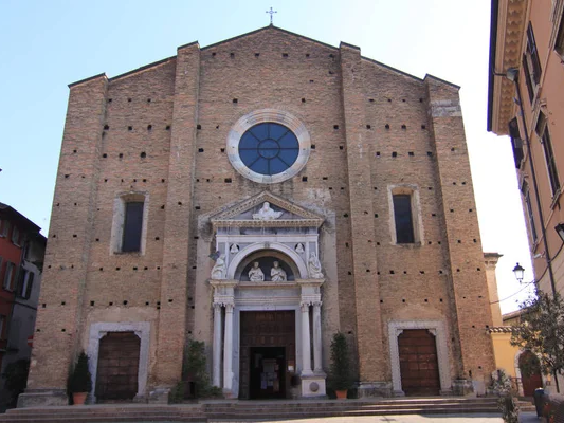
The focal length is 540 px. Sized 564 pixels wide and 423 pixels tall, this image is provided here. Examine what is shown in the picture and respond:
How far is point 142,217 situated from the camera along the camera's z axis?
19.7 metres

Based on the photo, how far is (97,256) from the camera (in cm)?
1894

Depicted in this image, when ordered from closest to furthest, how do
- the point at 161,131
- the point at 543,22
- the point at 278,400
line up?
the point at 543,22 < the point at 278,400 < the point at 161,131

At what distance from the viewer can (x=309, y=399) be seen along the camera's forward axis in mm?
16392

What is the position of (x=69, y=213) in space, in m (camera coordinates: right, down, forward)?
(-7.42, 0.05, 19.16)

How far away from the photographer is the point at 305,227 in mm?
18784

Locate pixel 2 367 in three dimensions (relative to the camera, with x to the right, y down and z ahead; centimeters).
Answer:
(-1222, 683, 2408)

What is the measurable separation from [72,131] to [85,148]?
3.09 ft

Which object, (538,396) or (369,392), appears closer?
(538,396)

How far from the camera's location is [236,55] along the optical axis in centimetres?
2159

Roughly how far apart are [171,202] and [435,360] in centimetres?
1037

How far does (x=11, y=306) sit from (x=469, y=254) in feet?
66.2

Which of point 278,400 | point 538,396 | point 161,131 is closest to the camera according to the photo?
point 538,396

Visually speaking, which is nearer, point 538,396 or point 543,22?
point 543,22

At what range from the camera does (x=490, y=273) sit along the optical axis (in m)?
27.4

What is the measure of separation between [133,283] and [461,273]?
1111 cm

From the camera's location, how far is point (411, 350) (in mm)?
17909

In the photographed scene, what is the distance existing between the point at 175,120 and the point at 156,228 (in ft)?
13.7

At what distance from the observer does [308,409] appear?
14738mm

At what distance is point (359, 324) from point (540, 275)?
570cm

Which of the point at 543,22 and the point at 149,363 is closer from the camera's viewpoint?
the point at 543,22

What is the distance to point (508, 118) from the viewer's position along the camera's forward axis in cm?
1646

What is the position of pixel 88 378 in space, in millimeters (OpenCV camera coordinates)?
(-6085, 5240, 17235)
